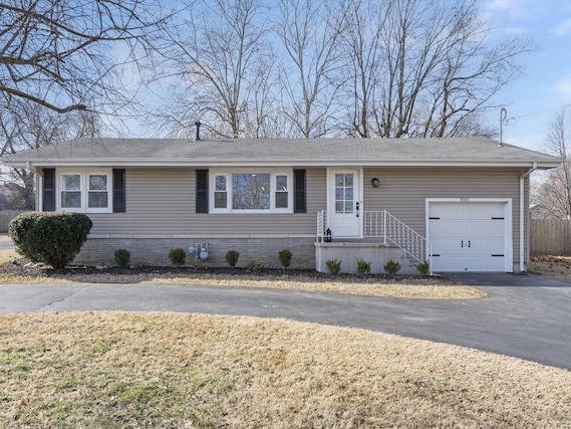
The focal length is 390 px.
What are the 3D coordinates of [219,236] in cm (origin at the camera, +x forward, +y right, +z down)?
(1142, -194, 65)

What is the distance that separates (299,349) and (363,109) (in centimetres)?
2180

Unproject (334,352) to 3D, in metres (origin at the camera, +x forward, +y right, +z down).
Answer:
(4.17, 0.52, 1.45)

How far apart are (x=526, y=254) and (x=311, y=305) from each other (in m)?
8.48

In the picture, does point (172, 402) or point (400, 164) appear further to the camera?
point (400, 164)

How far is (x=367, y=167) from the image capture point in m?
11.4

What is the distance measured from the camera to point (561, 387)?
12.1 ft

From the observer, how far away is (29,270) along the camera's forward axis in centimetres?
978

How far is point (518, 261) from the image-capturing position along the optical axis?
11748mm

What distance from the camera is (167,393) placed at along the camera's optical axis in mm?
3187

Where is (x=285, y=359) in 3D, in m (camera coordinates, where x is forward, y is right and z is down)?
(3.91, 0.00, 1.44)

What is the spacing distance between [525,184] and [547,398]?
9.90m

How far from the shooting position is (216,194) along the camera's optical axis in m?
11.6

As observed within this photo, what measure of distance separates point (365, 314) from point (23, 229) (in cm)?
846

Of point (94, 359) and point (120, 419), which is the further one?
point (94, 359)

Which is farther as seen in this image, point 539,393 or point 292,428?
point 539,393

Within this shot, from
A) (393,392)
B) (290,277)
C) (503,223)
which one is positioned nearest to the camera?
(393,392)

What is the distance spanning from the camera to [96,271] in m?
10.2

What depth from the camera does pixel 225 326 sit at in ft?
16.4

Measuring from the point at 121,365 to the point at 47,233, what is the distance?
738 cm

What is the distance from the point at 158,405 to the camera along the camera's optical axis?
3.02m

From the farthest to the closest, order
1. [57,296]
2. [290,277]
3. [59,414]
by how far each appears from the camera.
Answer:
[290,277]
[57,296]
[59,414]

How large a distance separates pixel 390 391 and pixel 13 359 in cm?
347
